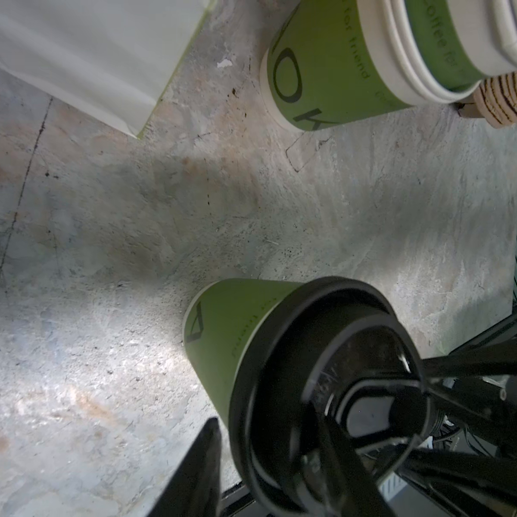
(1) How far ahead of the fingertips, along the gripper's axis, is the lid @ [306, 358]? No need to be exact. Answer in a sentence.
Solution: In the gripper's forward direction, the gap from the tips to the lid @ [306, 358] measures 1 cm.
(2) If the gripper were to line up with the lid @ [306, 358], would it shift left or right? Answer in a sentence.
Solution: To center on the lid @ [306, 358], the arm must translate right.
